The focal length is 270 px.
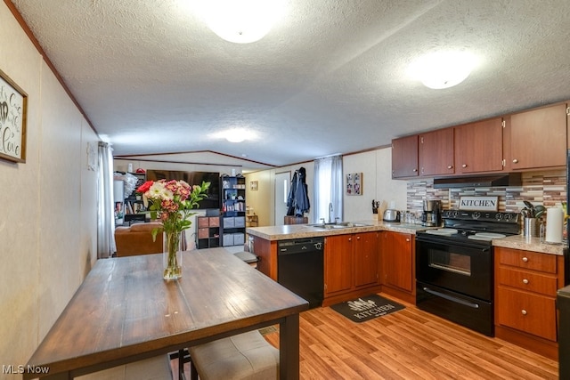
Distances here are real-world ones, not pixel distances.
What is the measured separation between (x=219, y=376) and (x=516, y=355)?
96.8 inches

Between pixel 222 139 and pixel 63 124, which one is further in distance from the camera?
pixel 222 139

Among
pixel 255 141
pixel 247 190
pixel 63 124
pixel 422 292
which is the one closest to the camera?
pixel 63 124

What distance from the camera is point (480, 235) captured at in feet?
9.02

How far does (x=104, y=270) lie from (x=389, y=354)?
223 cm

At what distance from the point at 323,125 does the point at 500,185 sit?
2072mm

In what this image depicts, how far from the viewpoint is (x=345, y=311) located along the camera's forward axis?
118 inches

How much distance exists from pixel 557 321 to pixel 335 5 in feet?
9.14

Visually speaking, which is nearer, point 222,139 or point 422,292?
point 422,292

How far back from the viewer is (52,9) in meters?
1.23

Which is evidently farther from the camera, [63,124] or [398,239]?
[398,239]

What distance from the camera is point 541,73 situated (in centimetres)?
191

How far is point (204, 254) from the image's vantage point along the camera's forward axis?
2.13m

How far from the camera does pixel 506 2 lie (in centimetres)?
129

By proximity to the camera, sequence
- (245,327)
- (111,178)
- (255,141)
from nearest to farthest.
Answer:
(245,327)
(111,178)
(255,141)

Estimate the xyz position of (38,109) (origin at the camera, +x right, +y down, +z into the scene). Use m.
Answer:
(-1.44, -0.47, 1.56)

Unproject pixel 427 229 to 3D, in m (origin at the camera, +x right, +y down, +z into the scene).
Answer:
(1.69, 0.47, 3.18)

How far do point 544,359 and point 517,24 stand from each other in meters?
2.48

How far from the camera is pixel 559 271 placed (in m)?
2.08

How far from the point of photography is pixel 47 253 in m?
1.68

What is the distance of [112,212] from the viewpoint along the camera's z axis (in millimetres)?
4234

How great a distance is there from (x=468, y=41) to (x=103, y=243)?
4.53 m

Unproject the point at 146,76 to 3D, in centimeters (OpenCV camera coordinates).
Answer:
(-105, -85, 201)
